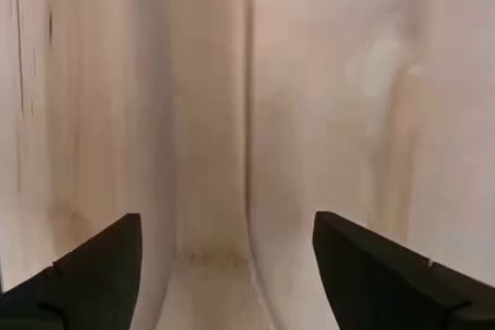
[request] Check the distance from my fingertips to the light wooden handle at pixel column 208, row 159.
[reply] 2.3 centimetres
